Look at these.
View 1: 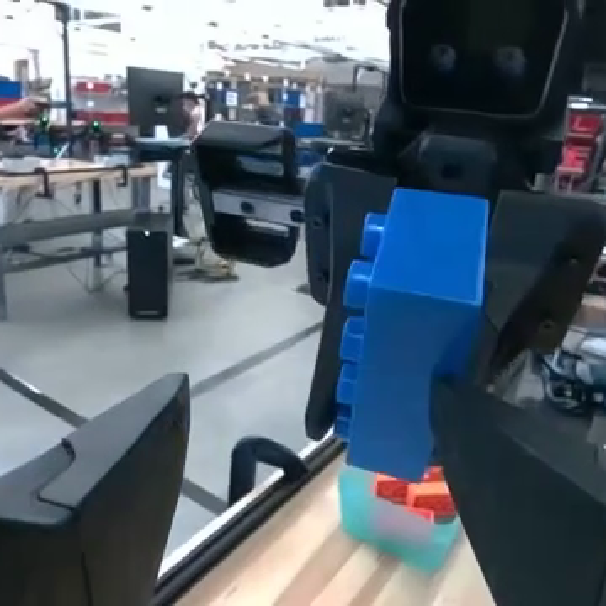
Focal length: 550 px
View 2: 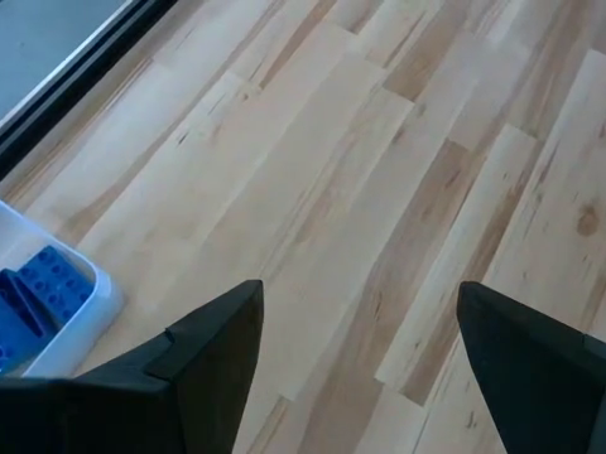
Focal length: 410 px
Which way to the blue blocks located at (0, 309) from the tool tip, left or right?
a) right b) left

b

